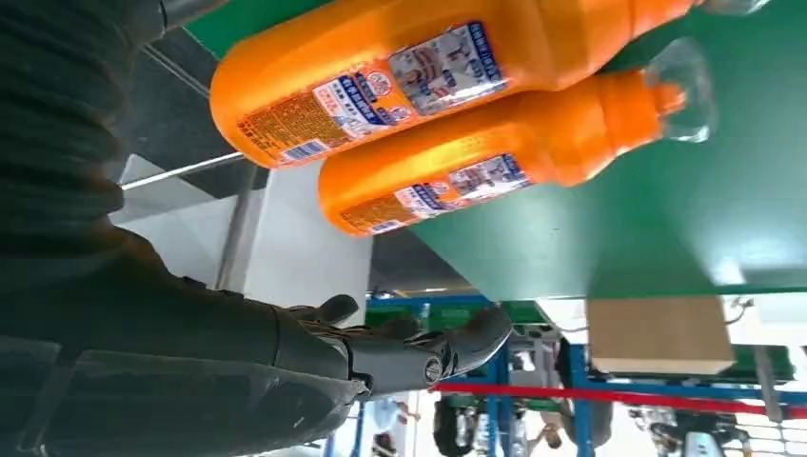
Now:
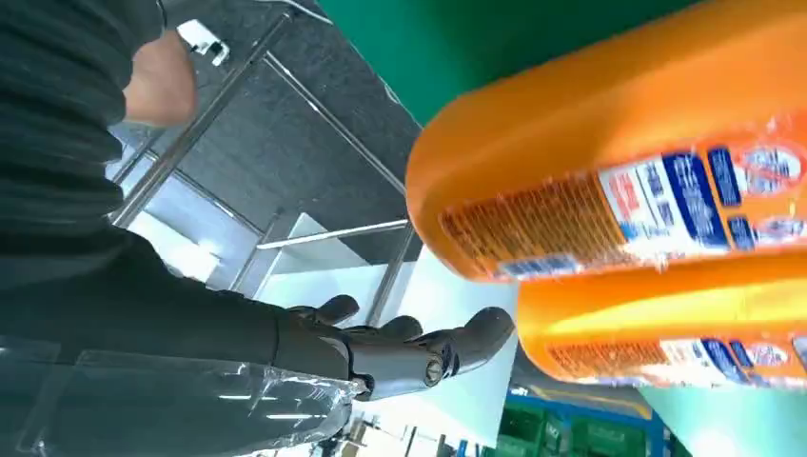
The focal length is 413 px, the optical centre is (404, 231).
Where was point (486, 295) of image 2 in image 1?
hidden
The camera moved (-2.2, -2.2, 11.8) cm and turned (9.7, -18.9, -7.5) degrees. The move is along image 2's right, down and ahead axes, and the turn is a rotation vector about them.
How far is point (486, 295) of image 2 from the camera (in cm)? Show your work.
In image 1: hidden, so can't triangulate
Depth ≈ 135.5 cm
